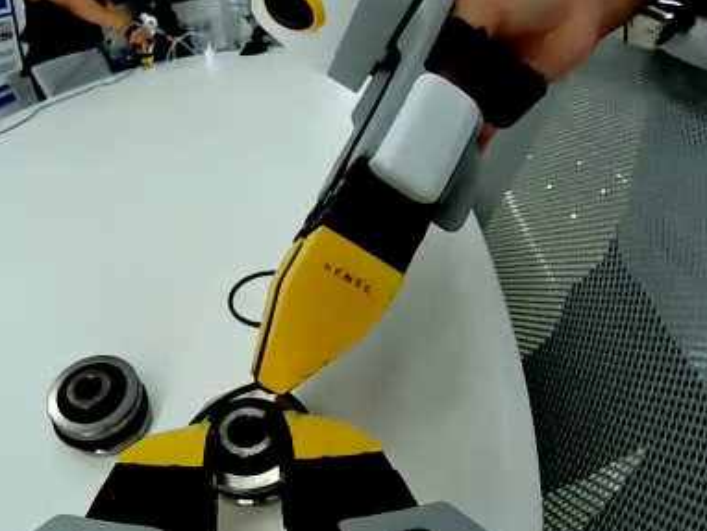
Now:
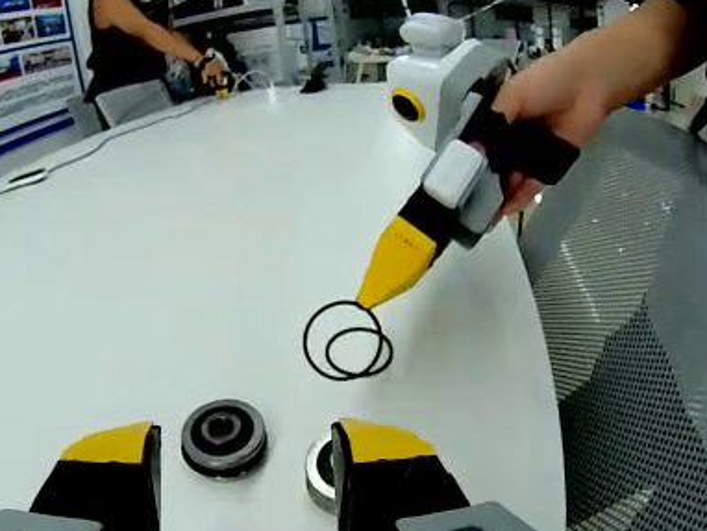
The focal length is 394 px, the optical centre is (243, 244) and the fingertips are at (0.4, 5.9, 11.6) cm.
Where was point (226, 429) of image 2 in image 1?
[93, 389]
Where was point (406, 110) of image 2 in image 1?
[292, 11]
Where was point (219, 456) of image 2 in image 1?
[85, 422]
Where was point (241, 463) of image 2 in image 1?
[112, 432]
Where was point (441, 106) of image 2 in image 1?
[361, 9]
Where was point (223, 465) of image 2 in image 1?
[92, 434]
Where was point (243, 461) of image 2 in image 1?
[114, 430]
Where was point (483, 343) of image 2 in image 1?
[437, 322]
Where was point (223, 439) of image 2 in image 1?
[89, 402]
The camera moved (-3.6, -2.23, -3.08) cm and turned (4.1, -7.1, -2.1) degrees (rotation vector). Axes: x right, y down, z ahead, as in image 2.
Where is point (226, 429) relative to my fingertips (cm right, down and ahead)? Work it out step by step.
Match in image 1: (93, 389)
Lens distortion: too large to triangulate
Depth by eye ≈ 18.0 cm
Right of the camera ≈ -0.9 cm
Down from the camera ≈ 9.1 cm
Offset = (right, down, depth) - fingertips = (-0.9, 9.1, 18.0) - (0.4, 5.9, 11.6) = (-1.3, 3.2, 6.4) cm
Between the fingers? no
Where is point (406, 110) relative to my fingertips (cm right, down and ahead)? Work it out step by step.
Match in image 1: (292, 11)
Lens distortion: too large to triangulate
Depth by eye ≈ 24.0 cm
Right of the camera ≈ 11.0 cm
Down from the camera ≈ -9.1 cm
Offset = (right, down, depth) - fingertips = (11.0, -9.1, 24.0) - (0.4, 5.9, 11.6) = (10.6, -15.0, 12.4) cm
Between the fingers? no
